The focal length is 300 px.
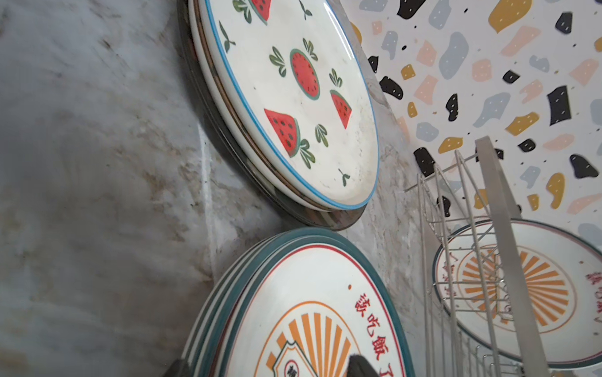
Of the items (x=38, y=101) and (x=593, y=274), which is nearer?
(x=38, y=101)

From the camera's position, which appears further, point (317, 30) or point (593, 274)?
point (593, 274)

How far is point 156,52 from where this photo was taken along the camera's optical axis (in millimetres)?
173

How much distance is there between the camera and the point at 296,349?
0.523 ft

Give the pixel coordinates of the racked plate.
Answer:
(534, 291)

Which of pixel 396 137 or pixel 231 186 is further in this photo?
pixel 396 137

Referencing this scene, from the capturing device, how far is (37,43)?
12.4 cm

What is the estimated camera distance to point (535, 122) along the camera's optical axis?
1.720 ft

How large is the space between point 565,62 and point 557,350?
370 mm

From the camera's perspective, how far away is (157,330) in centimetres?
12.6

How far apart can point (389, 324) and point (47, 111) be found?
245 millimetres

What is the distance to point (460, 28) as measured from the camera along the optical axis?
1.613ft

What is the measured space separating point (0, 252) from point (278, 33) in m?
0.21

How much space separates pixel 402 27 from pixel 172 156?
474mm

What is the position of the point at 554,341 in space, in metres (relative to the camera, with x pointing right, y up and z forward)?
(0.260, -0.148, 0.332)

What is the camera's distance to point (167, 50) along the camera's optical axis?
7.08 inches

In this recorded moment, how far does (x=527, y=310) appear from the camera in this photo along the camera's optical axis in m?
0.24

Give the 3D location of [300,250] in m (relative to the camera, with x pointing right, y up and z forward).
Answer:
(-0.001, -0.033, 0.167)
